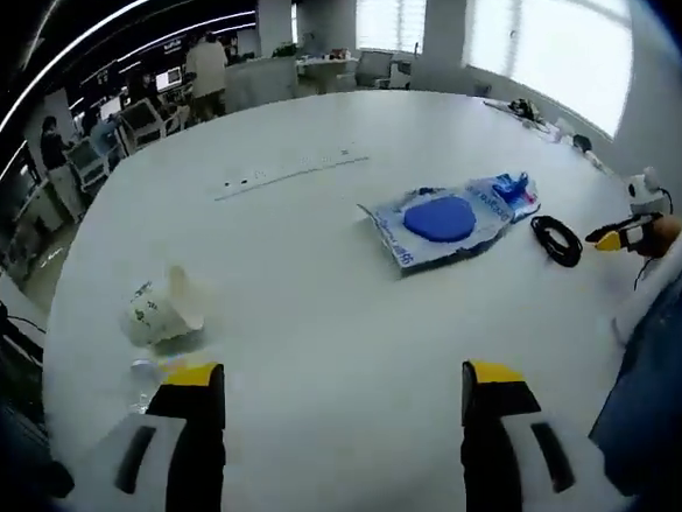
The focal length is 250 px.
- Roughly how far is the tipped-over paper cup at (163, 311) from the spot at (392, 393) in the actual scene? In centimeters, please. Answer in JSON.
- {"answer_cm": 20.9}
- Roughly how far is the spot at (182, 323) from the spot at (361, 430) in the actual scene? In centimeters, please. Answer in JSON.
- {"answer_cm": 17.8}
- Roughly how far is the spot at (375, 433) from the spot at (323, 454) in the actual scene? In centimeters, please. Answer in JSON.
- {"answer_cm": 4.6}
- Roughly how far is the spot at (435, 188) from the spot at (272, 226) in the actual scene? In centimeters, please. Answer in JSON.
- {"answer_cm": 24.9}
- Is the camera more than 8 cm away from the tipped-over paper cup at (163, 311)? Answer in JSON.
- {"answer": true}
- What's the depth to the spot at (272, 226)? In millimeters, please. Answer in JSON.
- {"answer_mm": 313}
